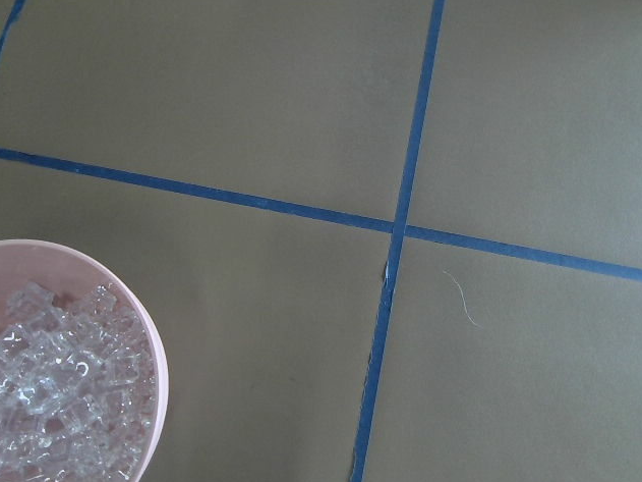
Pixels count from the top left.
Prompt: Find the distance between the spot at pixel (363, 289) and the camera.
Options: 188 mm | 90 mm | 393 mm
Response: 393 mm

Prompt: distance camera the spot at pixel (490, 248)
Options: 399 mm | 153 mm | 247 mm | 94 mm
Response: 399 mm

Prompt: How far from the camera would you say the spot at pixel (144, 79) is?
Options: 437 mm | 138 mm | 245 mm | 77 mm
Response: 437 mm

